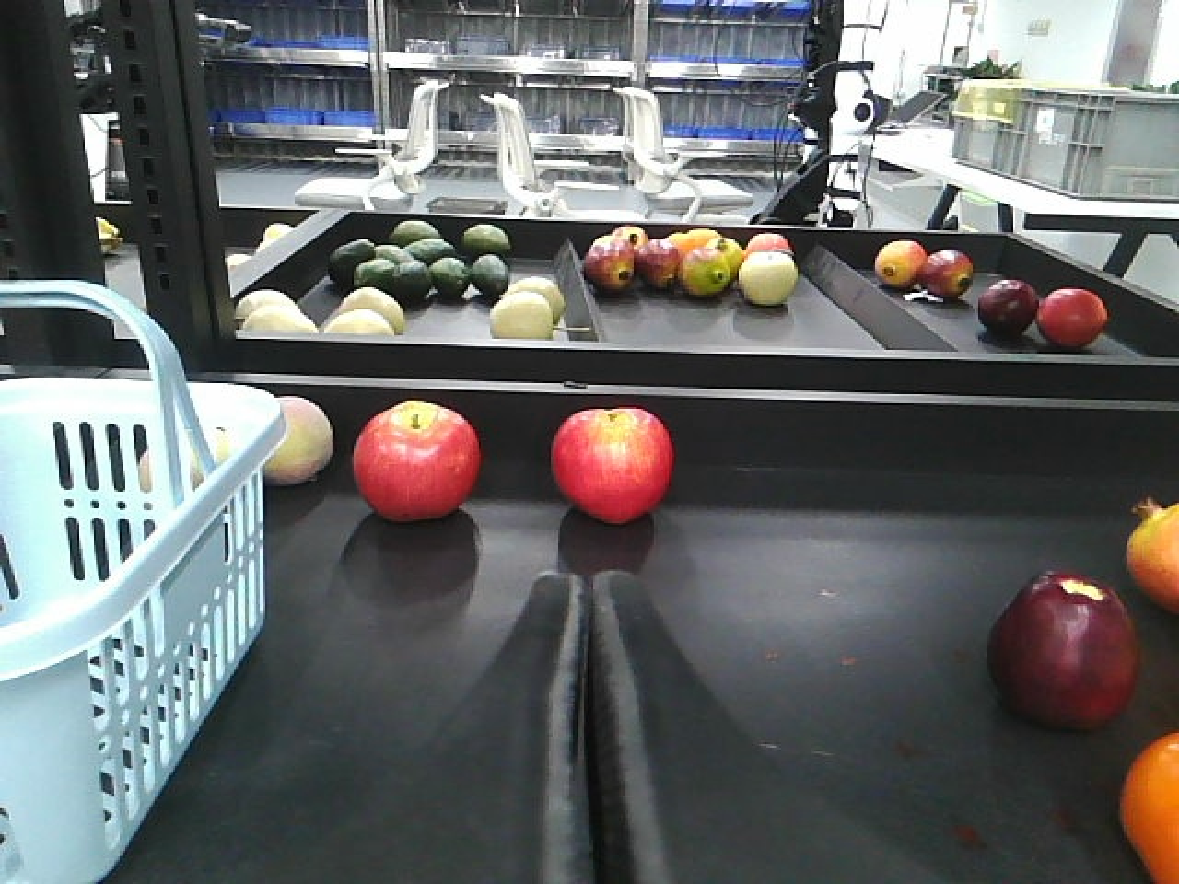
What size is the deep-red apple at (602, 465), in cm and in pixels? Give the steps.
Actual size ≈ 9.5 cm
Opposite edges: (551, 465), (671, 465)
Size in pixels = 671 − 551 = 120 px
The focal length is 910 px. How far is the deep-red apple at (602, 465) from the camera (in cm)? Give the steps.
Distance from the camera = focal length × actual size / size in pixels = 910 × 9.5 / 120 = 72.0 cm
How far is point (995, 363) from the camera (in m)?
0.913
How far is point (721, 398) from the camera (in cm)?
81.2
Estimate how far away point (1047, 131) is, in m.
2.101
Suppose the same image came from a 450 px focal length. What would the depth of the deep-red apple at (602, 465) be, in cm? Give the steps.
Distance from the camera = focal length × actual size / size in pixels = 450 × 9.5 / 120 = 35.6 cm
